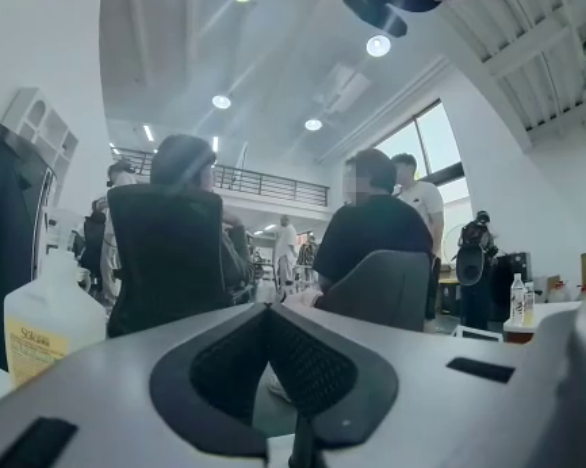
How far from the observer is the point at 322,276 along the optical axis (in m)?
0.807

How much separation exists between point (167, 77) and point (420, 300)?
665.9cm

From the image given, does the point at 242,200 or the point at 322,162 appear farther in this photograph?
the point at 322,162

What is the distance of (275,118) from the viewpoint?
5.415 m

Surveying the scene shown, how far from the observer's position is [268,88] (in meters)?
4.541

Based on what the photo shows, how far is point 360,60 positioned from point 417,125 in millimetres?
2044

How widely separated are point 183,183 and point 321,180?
6726mm

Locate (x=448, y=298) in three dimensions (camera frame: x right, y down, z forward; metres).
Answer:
(2.458, 1.077, 2.844)

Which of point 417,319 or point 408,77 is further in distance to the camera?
point 408,77

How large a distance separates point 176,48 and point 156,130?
2960 millimetres

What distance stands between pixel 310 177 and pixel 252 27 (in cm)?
482.0

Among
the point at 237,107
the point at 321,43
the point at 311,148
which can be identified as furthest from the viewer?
the point at 311,148

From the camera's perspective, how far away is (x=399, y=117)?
431.3 cm

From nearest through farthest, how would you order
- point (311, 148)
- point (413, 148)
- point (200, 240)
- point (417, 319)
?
point (200, 240)
point (417, 319)
point (413, 148)
point (311, 148)

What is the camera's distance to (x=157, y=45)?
2985 millimetres

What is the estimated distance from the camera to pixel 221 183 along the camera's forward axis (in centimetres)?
577.7

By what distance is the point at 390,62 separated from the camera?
337.2cm

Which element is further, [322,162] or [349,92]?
[322,162]

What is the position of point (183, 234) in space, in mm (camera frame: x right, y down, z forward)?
(-334, 9, 571)

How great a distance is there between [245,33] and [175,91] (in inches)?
103.66

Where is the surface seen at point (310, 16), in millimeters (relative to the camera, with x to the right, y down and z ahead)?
(506, -4439, 2798)

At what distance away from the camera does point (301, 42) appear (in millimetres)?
3376

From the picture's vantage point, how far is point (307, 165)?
6881mm
